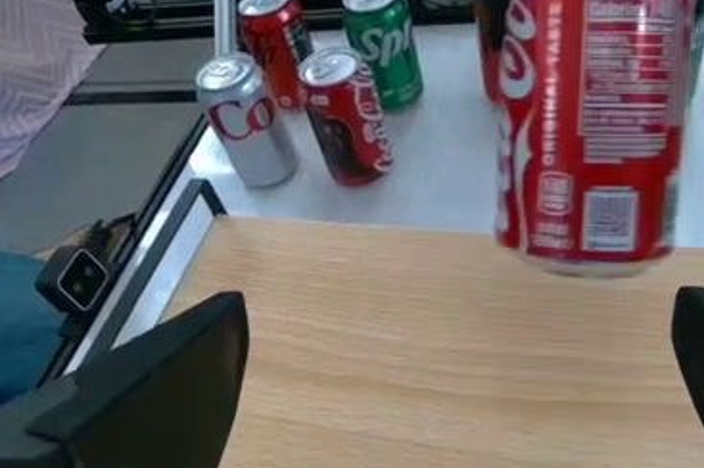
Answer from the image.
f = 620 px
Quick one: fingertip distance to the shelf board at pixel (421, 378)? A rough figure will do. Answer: approx. 0.20m
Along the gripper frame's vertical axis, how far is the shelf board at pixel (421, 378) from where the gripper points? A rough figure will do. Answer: 0.12m down
